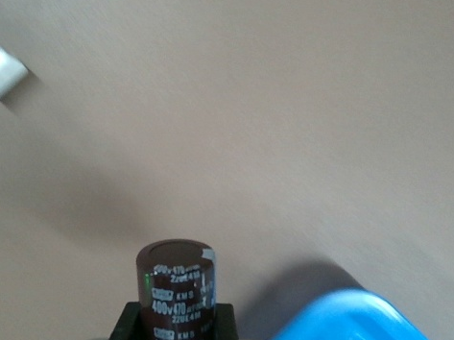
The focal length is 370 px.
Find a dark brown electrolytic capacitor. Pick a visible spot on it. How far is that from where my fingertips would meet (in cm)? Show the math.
Where the fingertips would meet: at (178, 338), depth ≈ 16.4 cm
Dark brown electrolytic capacitor: at (177, 290), depth ≈ 12.8 cm
Ahead = object depth − fingertip depth = 12.8 − 16.4 = -3.6 cm
Right of the fingertips ≈ 0.2 cm
Down from the fingertips ≈ -3.0 cm
Straight-line distance = √(ahead² + right² + down²) = √((-3.6)² + 0.2² + (-3.0)²) = 4.7 cm
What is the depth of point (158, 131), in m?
0.222
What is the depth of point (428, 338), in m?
0.263
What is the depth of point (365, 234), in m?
0.245
